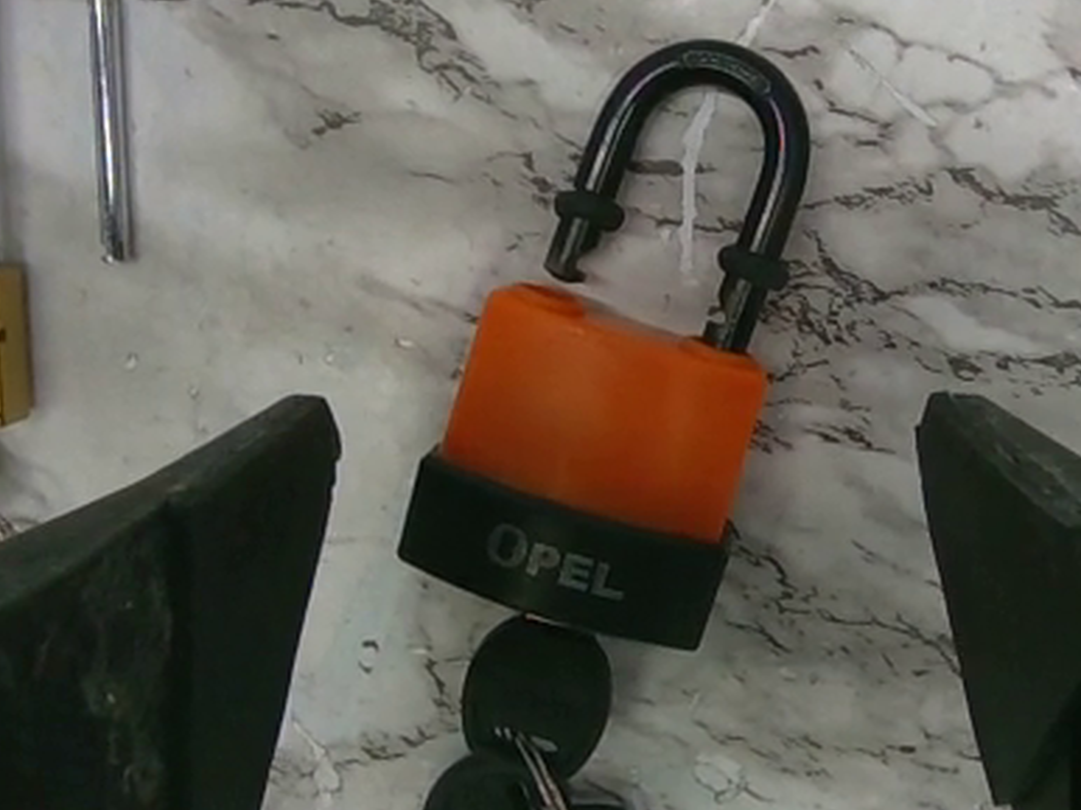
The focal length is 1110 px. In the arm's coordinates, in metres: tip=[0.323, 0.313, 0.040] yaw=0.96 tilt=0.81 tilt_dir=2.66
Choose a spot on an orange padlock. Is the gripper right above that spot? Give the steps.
Orange padlock: pixel (581, 477)
Where the gripper would land: (628, 413)
Error right in the image ≈ -0.007 m
Error up in the image ≈ -0.010 m
Image right, in the arm's axes = (cos(yaw), sin(yaw)) = (cos(0.96), sin(0.96)) = (0.574, 0.819)
Image up, in the arm's axes = (-sin(yaw), cos(yaw)) = (-0.819, 0.574)
Move = error right * image right + error up * image up = -0.007 * (0.574, 0.819) + (-0.010) * (-0.819, 0.574) = (0.004, -0.011) m
New position = tip + move = (0.323, 0.313) + (0.004, -0.011) = (0.327, 0.302) m
Distance to move = sqrt(0.004^2 + (-0.011)^2) = 0.012 m
Lined up (within 0.02 m)? 0.012 < 0.02, so yes
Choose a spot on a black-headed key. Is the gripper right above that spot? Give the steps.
Black-headed key: pixel (539, 679)
Where the gripper would land: (628, 413)
Error right in the image ≈ -0.015 m
Error up in the image ≈ -0.042 m
Image right, in the arm's axes = (cos(yaw), sin(yaw)) = (cos(0.96), sin(0.96)) = (0.574, 0.819)
Image up, in the arm's axes = (-sin(yaw), cos(yaw)) = (-0.819, 0.574)
Move = error right * image right + error up * image up = -0.015 * (0.574, 0.819) + (-0.042) * (-0.819, 0.574) = (0.026, -0.036) m
New position = tip + move = (0.323, 0.313) + (0.026, -0.036) = (0.349, 0.277) m
Distance to move = sqrt(0.026^2 + (-0.036)^2) = 0.044 m
Lined up (within 0.02 m)? 0.044 >= 0.02, so no
